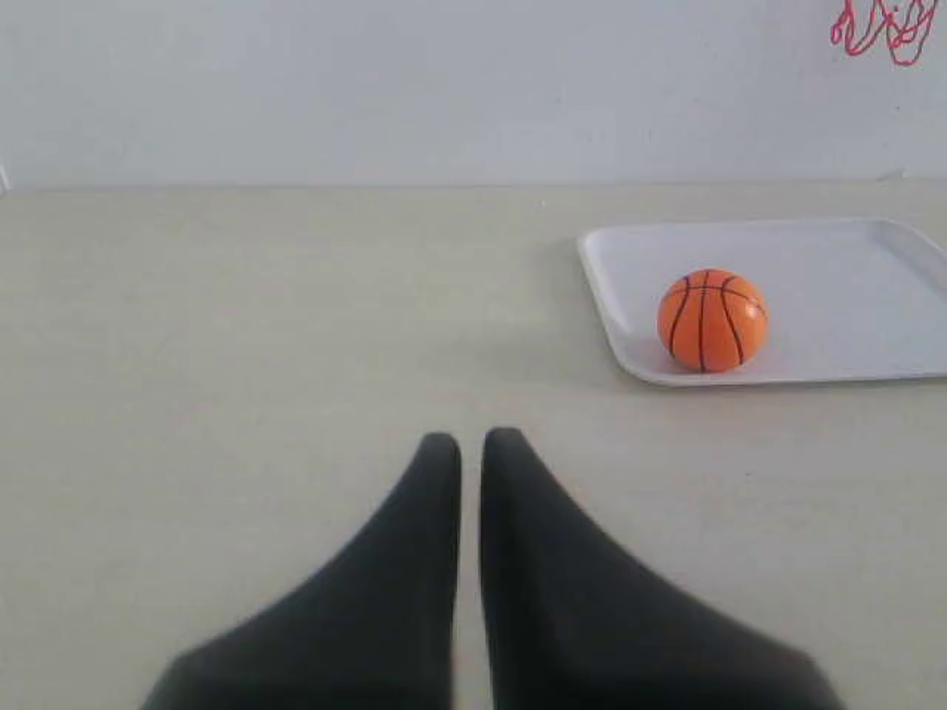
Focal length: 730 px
How much approach distance remains between the fingertips and the orange ball at (x=710, y=318), in inches?
Answer:
11
Find the left/right offset of the orange ball at (x=710, y=318) relative to the tips of the gripper. (Unit: inches)
Answer:
5 right
